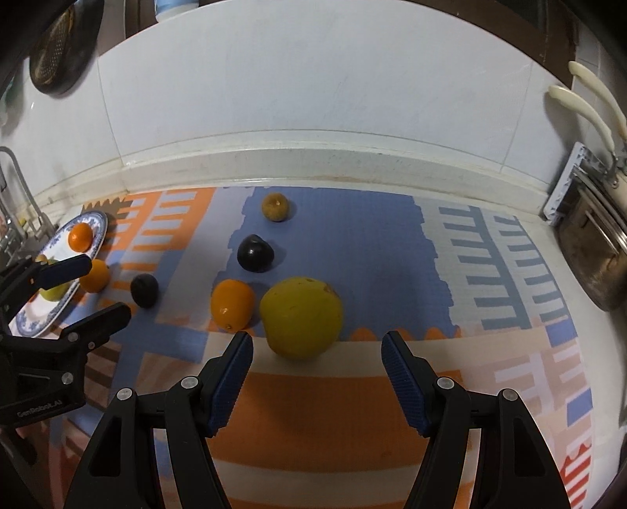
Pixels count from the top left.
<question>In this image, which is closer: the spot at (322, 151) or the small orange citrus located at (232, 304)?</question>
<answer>the small orange citrus located at (232, 304)</answer>
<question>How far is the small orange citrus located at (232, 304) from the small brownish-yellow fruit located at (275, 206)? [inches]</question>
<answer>about 4.3 inches</answer>
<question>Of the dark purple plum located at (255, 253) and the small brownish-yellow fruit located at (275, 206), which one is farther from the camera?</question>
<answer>the small brownish-yellow fruit</answer>
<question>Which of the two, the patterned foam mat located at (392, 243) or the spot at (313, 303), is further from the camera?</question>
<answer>the patterned foam mat located at (392, 243)</answer>
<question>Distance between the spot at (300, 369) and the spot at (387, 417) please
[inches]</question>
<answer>about 2.5 inches</answer>
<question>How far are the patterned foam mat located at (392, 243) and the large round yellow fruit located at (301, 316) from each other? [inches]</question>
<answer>about 5.2 inches</answer>
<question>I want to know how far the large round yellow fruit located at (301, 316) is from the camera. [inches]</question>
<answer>about 4.8 inches</answer>
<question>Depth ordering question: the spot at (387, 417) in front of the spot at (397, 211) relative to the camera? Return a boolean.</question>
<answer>true</answer>
